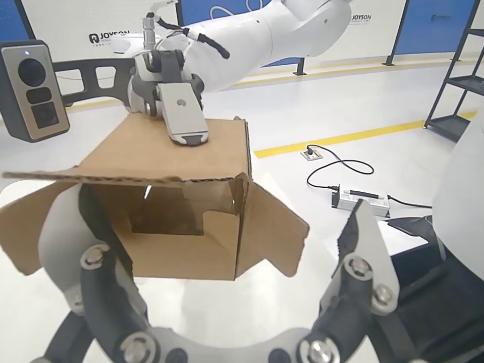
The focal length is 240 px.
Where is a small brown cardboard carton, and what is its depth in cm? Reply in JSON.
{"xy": [139, 181], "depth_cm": 9.7}
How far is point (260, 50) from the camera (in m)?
0.33
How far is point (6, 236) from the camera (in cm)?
9.0
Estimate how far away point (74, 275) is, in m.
0.08
